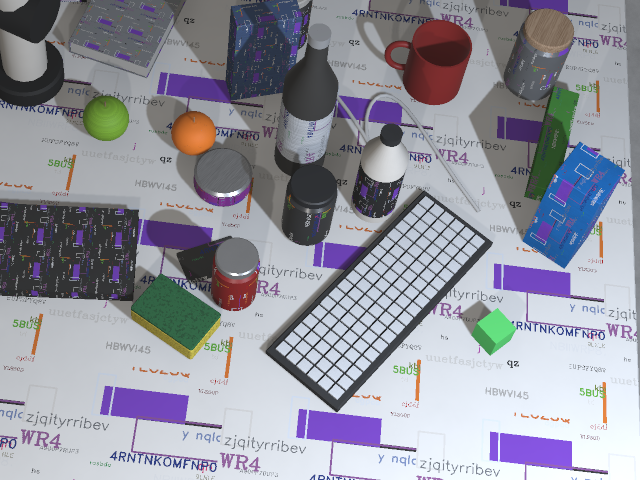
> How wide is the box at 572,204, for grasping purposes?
About 0.08 meters.
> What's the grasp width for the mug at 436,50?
About 0.12 meters.
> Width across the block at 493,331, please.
About 0.05 meters.
